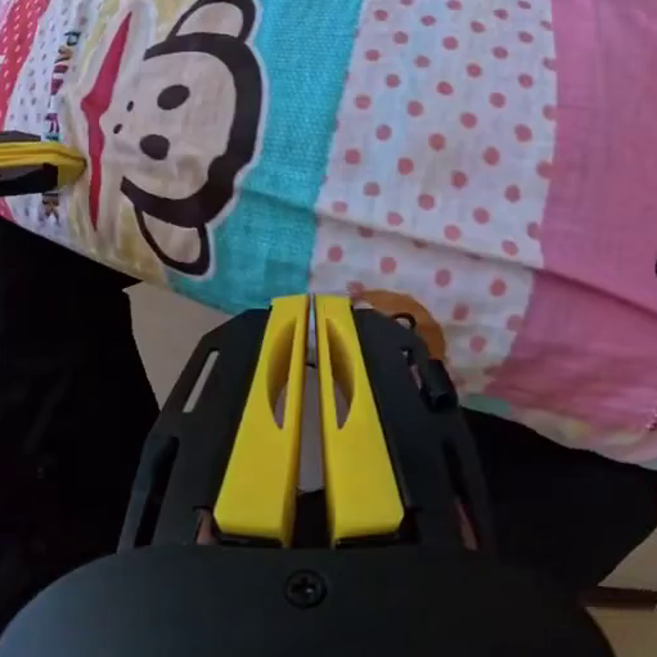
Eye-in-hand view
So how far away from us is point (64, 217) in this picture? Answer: 0.230 meters
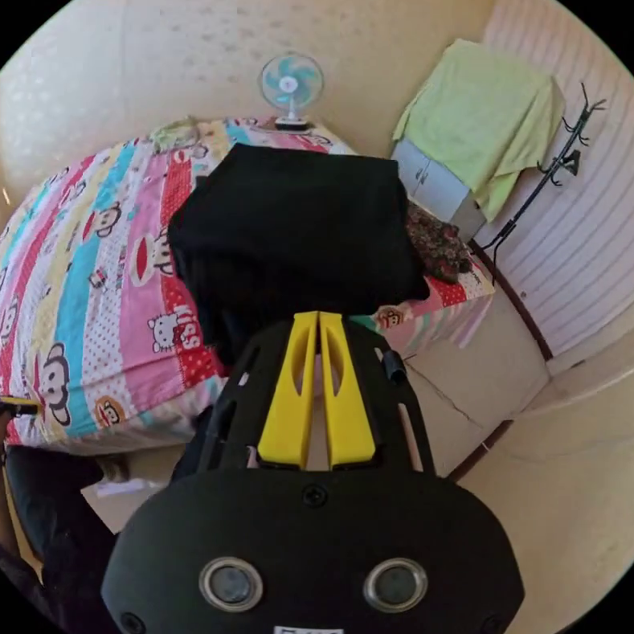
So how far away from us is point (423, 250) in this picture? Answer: 0.578 meters
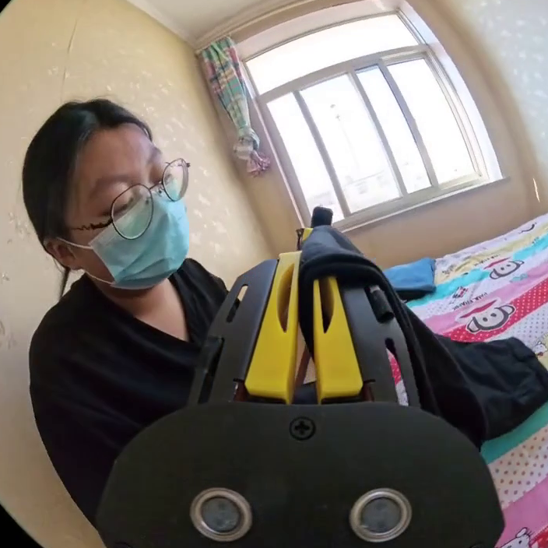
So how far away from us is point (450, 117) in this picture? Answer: 1.137 meters
